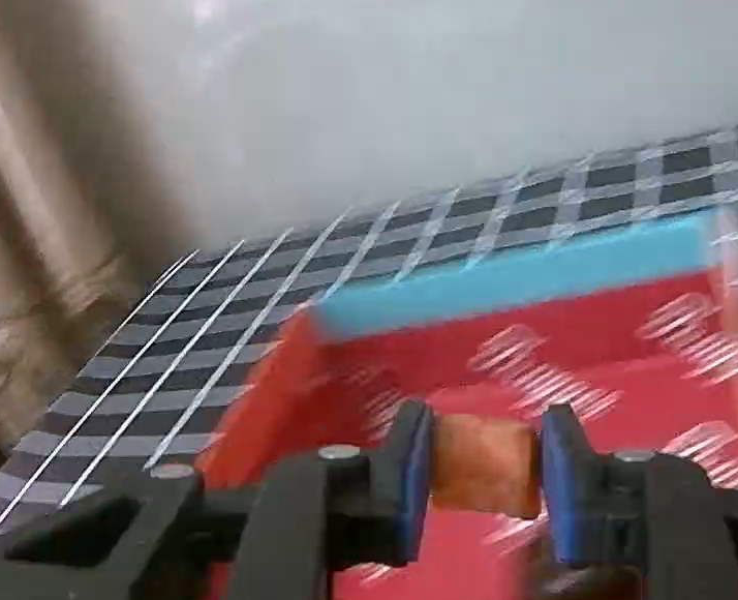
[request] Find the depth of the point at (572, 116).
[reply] ~49 cm
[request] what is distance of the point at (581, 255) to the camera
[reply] ~27 cm
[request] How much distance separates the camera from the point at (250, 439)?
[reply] ~26 cm
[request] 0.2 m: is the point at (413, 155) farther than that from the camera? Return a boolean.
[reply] true
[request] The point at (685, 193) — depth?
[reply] ~38 cm
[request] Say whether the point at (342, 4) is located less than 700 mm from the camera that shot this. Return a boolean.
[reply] true
